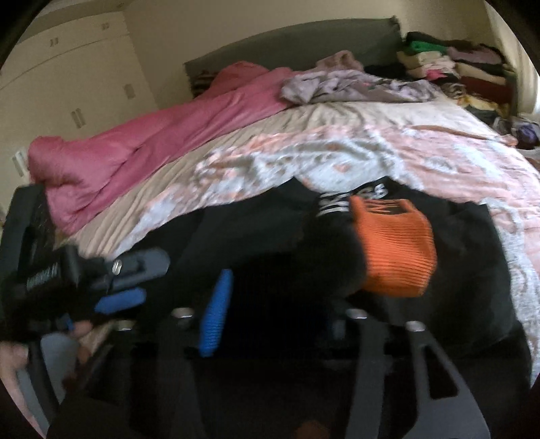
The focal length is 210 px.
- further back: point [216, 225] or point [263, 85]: point [263, 85]
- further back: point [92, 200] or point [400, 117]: point [92, 200]
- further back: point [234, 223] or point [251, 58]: point [251, 58]
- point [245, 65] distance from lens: 130.2 cm
